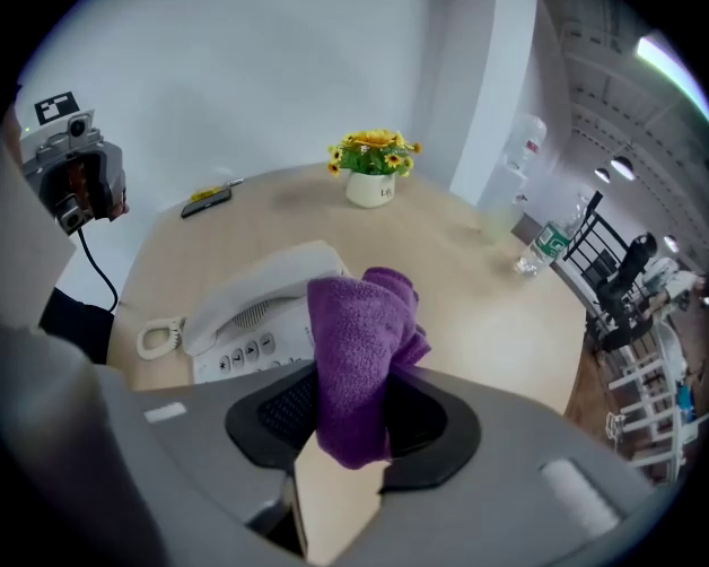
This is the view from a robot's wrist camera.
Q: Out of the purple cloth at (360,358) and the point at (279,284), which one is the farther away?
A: The point at (279,284)
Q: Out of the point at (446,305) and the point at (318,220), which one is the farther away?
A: The point at (318,220)
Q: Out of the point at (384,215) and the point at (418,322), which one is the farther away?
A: The point at (384,215)
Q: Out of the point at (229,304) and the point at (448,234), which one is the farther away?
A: The point at (448,234)
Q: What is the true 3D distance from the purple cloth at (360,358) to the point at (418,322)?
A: 165mm
